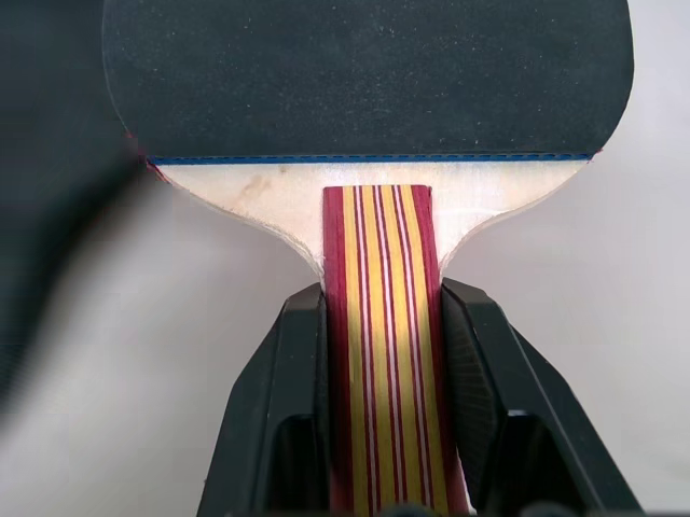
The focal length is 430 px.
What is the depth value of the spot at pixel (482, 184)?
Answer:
103 millimetres
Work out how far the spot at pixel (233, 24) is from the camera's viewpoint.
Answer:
102 millimetres
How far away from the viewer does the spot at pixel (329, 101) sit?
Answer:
102 millimetres
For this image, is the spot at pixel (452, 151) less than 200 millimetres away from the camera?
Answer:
yes
